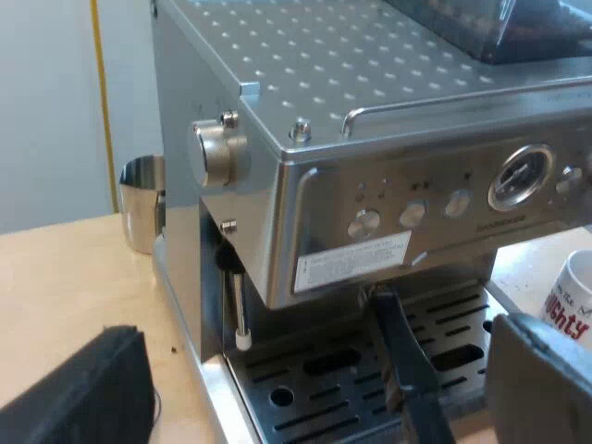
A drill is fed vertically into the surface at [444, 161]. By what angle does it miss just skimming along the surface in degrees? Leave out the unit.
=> 1
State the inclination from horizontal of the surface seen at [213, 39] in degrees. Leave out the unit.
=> 6
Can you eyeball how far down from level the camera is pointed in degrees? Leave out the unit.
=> 37
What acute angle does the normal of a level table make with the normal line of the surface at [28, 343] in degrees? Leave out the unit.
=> 0
